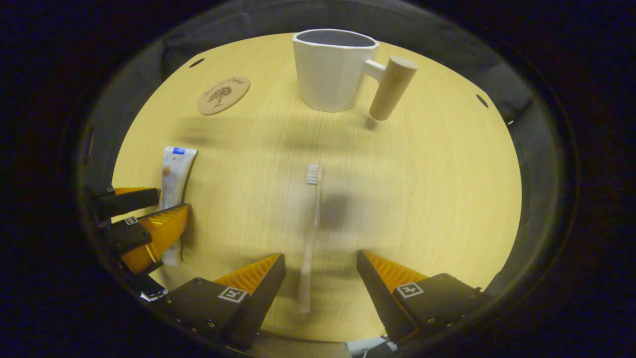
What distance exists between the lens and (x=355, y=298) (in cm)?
14.9

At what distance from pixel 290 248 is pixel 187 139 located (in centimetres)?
23.4

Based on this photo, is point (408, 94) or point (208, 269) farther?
point (408, 94)

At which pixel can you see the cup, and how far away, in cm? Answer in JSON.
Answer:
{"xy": [334, 72], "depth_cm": 11.0}

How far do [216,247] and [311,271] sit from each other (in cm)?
11.5

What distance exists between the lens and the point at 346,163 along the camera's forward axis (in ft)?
0.56

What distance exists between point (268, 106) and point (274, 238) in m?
0.19

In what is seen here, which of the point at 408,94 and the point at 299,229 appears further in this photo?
the point at 408,94

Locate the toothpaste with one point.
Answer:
(174, 179)

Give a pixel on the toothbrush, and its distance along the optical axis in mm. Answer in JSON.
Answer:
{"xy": [309, 254], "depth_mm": 151}

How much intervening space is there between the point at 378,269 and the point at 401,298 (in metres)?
0.05

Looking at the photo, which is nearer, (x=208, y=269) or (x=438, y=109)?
(x=208, y=269)

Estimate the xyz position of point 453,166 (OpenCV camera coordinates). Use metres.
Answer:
(0.199, -0.046, 0.167)

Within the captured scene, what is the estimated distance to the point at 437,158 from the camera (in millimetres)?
170

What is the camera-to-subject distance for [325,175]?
0.550 feet

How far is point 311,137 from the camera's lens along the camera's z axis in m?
0.17

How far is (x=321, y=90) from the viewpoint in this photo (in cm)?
14.0

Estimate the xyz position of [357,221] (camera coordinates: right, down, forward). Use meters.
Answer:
(0.044, 0.031, 0.161)

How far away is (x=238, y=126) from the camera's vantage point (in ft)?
0.59

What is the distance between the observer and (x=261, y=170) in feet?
0.56
